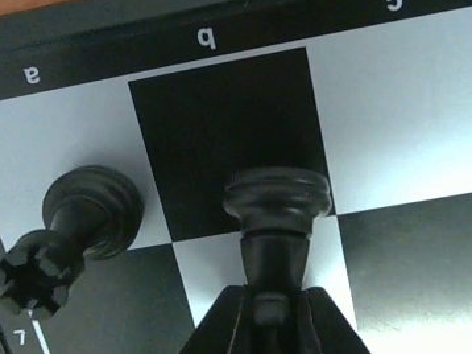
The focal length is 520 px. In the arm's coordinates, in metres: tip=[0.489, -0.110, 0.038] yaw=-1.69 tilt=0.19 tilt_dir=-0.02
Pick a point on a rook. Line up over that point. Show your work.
Rook: pixel (70, 241)
Where the gripper would land: (276, 318)
Offset right in the picture: about -0.030 m
Offset up in the picture: about 0.023 m
Picture right, in the arm's axes = (cos(yaw), sin(yaw)) = (cos(-1.69), sin(-1.69)) = (-0.119, -0.993)
Picture up, in the arm's axes = (-sin(yaw), cos(yaw)) = (0.993, -0.119)
Move = offset right * picture right + offset up * picture up = -0.030 * (-0.119, -0.993) + 0.023 * (0.993, -0.119) = (0.026, 0.027) m
New position = tip + move = (0.489, -0.110) + (0.026, 0.027) = (0.515, -0.083) m
Distance to move = sqrt(0.026^2 + 0.027^2) = 0.037 m
Lined up to begin with (within 0.02 m)? 0.037 >= 0.02, so no
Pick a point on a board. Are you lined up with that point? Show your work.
Board: pixel (418, 115)
Where the gripper would land: (276, 318)
Offset right in the picture: about 0.025 m
Offset up in the picture: about 0.037 m
Picture right, in the arm's axes = (cos(yaw), sin(yaw)) = (cos(-1.69), sin(-1.69)) = (-0.119, -0.993)
Picture up, in the arm's axes = (-sin(yaw), cos(yaw)) = (0.993, -0.119)
Move = offset right * picture right + offset up * picture up = 0.025 * (-0.119, -0.993) + 0.037 * (0.993, -0.119) = (0.034, -0.029) m
New position = tip + move = (0.489, -0.110) + (0.034, -0.029) = (0.523, -0.139) m
Distance to move = sqrt(0.034^2 + (-0.029)^2) = 0.045 m
Lined up (within 0.02 m)? 0.045 >= 0.02, so no
